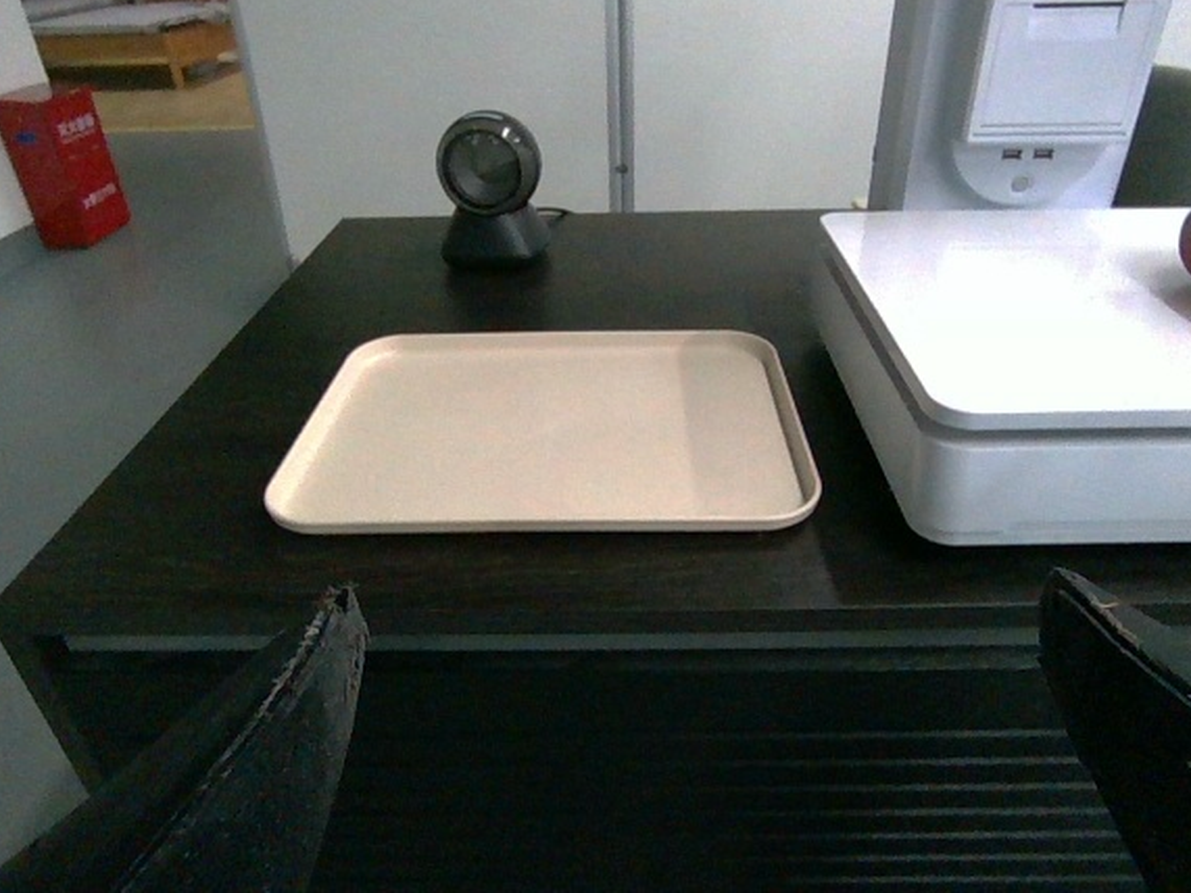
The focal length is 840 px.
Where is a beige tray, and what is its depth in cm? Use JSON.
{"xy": [447, 432], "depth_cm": 52.0}
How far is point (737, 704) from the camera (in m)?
0.409
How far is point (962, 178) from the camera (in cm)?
65.5
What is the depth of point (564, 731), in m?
0.418
